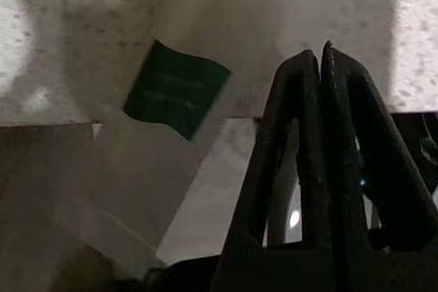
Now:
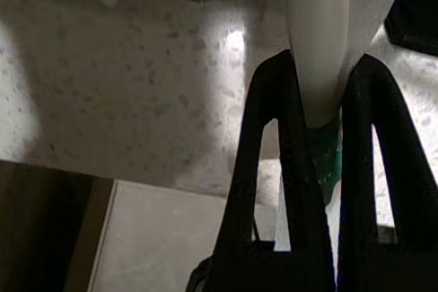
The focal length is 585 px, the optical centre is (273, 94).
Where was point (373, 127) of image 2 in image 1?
on the gripper
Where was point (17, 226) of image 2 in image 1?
out of view
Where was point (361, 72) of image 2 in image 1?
on the gripper
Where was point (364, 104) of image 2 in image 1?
on the gripper
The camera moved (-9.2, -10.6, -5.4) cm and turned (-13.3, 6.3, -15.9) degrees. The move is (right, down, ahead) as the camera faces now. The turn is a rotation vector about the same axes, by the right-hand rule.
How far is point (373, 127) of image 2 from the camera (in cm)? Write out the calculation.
In image 1: it moves with the camera, so can't triangulate
Depth ≈ 11.2 cm
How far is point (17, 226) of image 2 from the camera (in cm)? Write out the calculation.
In image 1: out of view, so can't triangulate
Depth ≈ 88.3 cm
